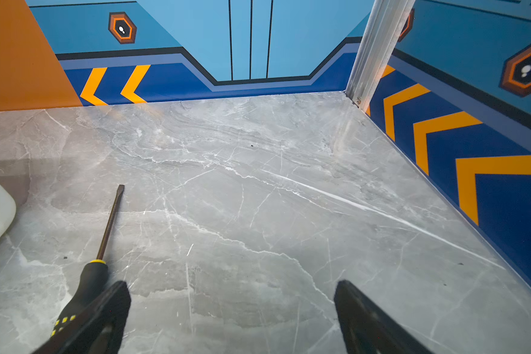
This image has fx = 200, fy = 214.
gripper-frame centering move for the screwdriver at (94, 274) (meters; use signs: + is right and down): (-0.115, 0.054)
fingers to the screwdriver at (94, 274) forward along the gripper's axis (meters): 0.053
